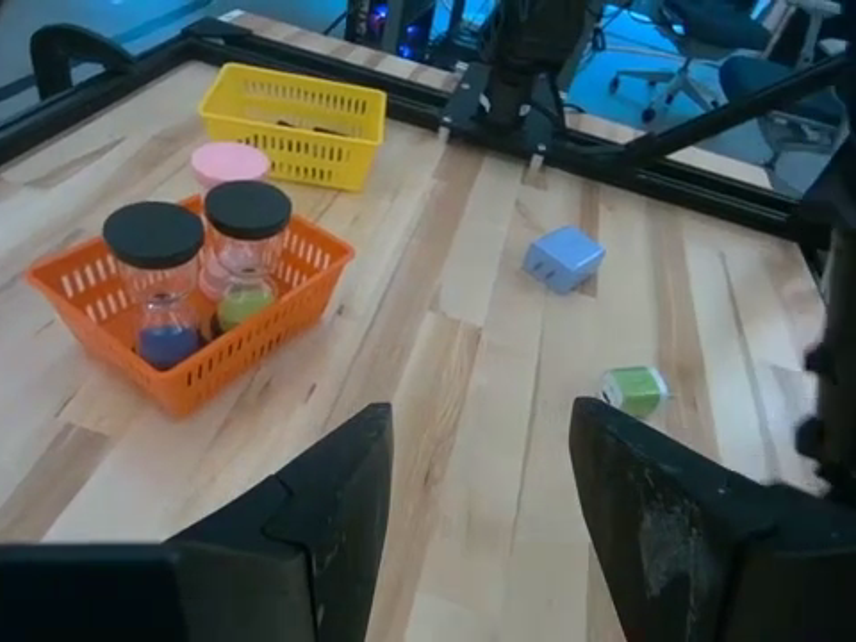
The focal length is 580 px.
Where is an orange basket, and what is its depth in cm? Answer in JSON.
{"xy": [77, 279], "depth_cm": 32.9}
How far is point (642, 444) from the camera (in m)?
0.084
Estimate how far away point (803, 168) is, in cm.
238.7
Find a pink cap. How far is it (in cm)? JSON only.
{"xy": [227, 161], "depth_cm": 34.2}
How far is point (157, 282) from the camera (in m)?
0.284
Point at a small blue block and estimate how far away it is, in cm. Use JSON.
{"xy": [564, 255], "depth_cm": 47.8}
